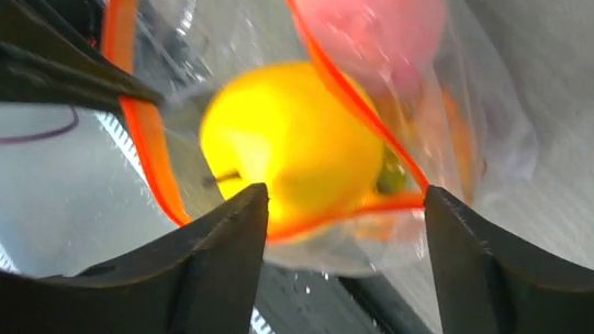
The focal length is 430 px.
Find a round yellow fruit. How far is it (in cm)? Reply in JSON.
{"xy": [277, 130], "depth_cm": 16.2}
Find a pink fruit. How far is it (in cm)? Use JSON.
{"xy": [379, 29], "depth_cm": 19.7}
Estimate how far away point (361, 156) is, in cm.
17.3
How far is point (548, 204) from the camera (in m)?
0.323
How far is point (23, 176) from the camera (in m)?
0.627
